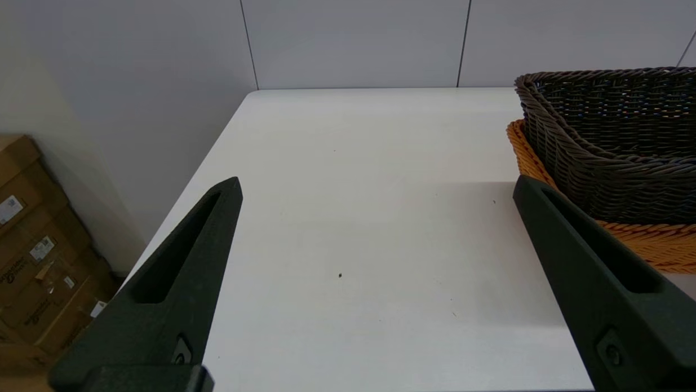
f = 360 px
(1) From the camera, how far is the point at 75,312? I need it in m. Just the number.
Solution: 1.064
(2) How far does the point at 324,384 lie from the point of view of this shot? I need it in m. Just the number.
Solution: 0.280
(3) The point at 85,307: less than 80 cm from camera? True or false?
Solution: False.
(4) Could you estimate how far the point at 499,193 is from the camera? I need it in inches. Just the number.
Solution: 18.1
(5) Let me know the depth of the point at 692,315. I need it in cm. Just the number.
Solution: 6.7
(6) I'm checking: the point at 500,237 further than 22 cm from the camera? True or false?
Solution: True.
